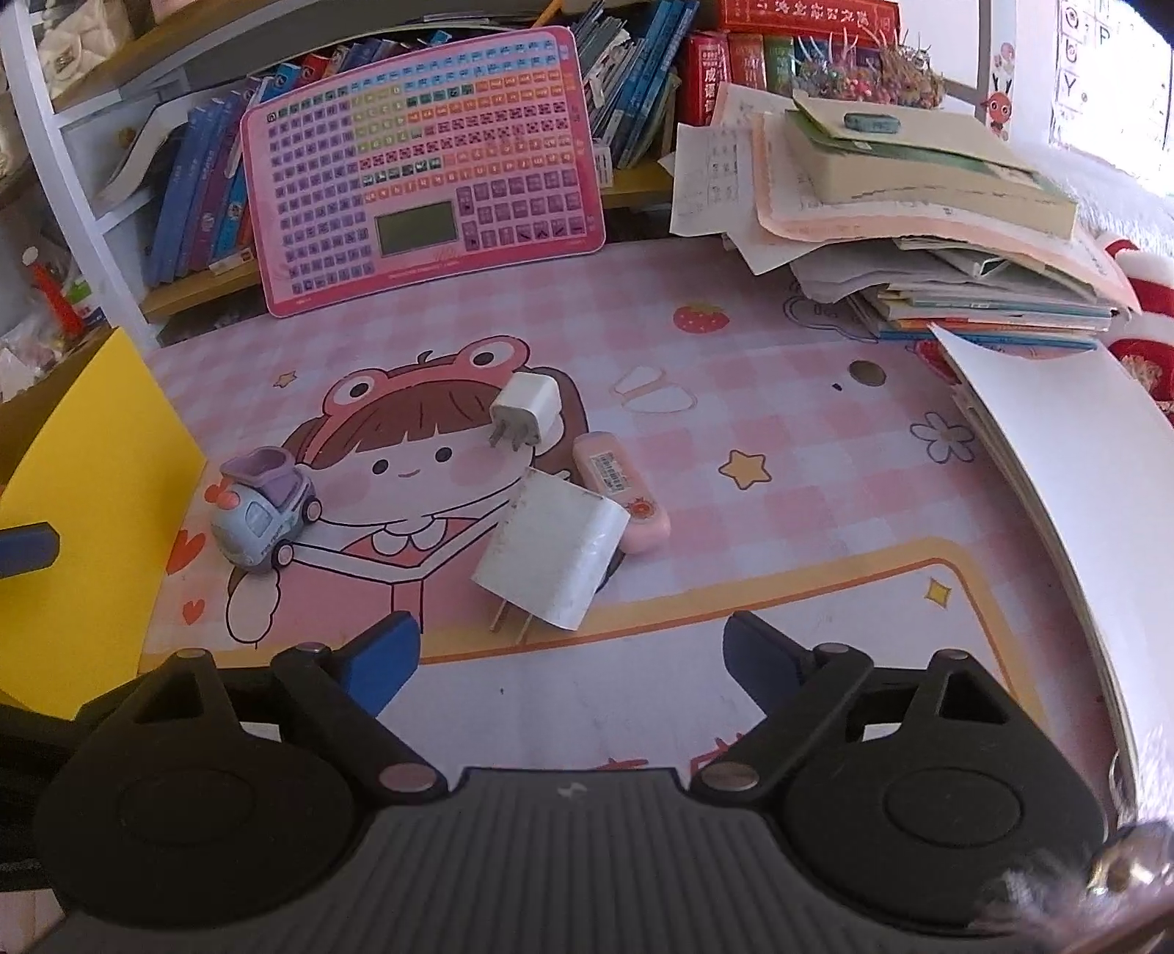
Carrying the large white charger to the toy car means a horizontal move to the left in the frame.
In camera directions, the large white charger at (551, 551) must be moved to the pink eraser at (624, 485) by 3.1 centimetres to the right, 2.4 centimetres up and 3.8 centimetres forward.
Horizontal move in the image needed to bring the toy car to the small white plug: right.
